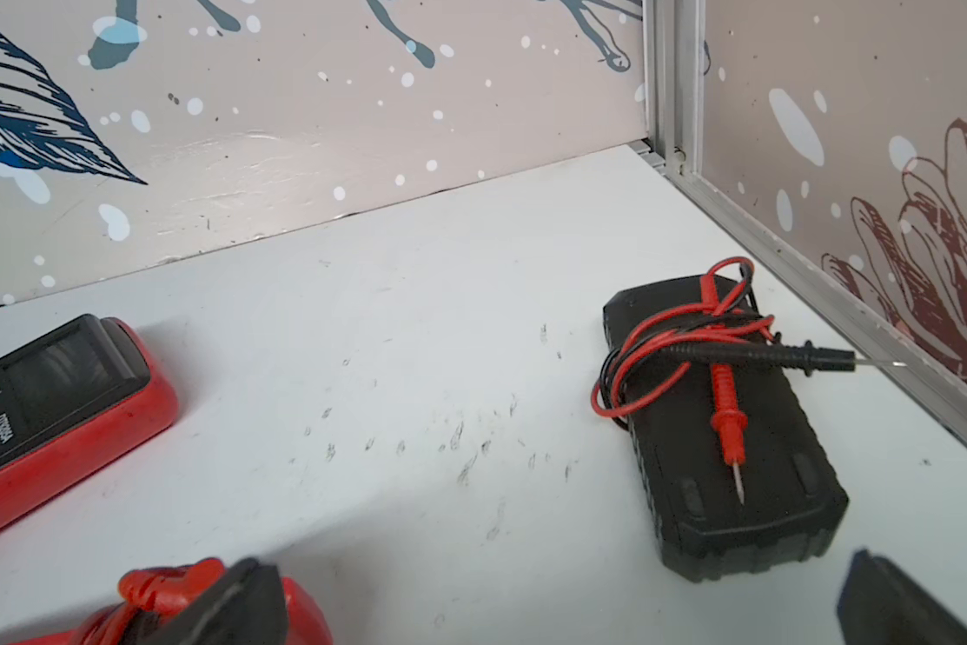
<question>If a wipe transition reveals the image starting from the right edge, is the gripper revealed after or before the black multimeter at (777,502)?</question>
<answer>After.</answer>
<question>Say someone nudges the black multimeter at (777,502) straight away from the middle of the picture. Would it slide right or left?</question>
<answer>Right.</answer>
